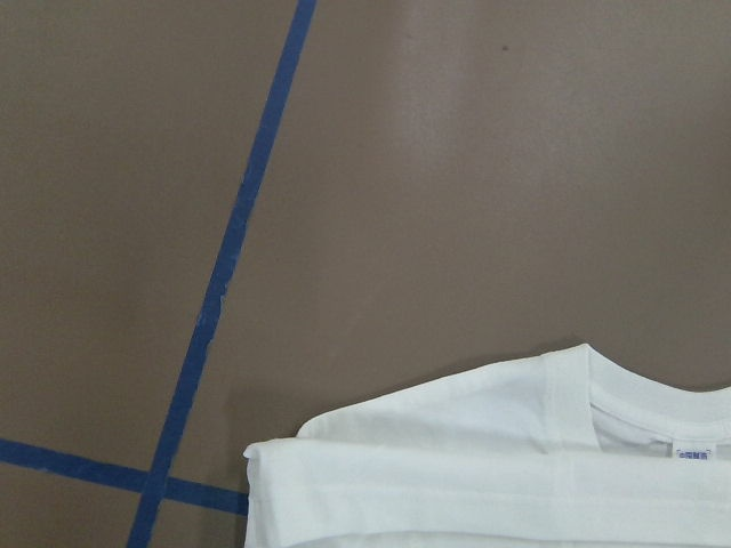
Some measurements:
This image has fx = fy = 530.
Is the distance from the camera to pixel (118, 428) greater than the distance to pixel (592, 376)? no
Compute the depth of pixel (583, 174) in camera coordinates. 0.316 metres
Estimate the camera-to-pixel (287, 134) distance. 0.288 metres
